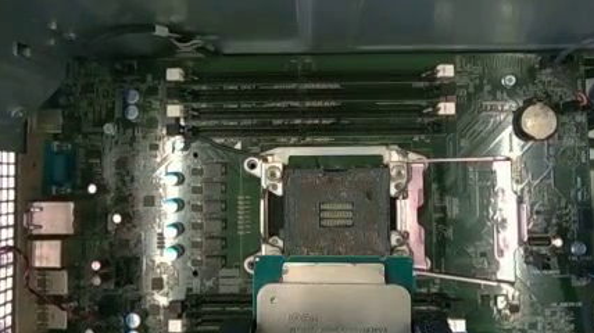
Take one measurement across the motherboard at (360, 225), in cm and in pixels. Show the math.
Actual span ~ 30.1 cm
Edge pixels: (29, 225), (590, 225)
Span in the image = 590 - 29 = 561 px
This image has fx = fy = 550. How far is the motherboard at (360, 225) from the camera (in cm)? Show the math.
Depth = focal length * actual span / span in the image = 550 * 30.1 / 561 = 29.5 cm
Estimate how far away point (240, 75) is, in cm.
31.6
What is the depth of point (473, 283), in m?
0.305
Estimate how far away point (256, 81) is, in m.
0.316
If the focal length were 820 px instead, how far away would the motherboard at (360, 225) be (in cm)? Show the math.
Depth = focal length * actual span / span in the image = 820 * 30.1 / 561 = 44.0 cm
